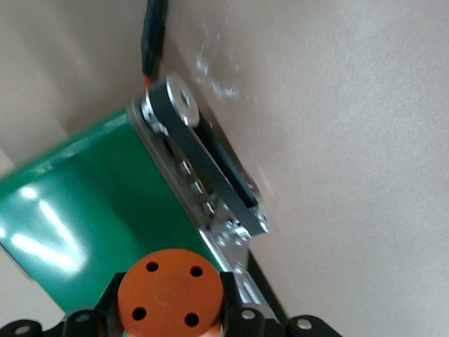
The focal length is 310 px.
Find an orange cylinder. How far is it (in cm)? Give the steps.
Position in the image: (171, 290)
Endpoints: (119, 305), (222, 305)
Size in the image = 222 - 119 = 103 px
Actual size: about 4.2 cm
Distance from the camera = focal length * actual size / size in the image = 310 * 4.2 / 103 = 12.6 cm
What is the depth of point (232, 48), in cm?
19.5
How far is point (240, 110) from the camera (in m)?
0.213
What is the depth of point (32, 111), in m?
0.251
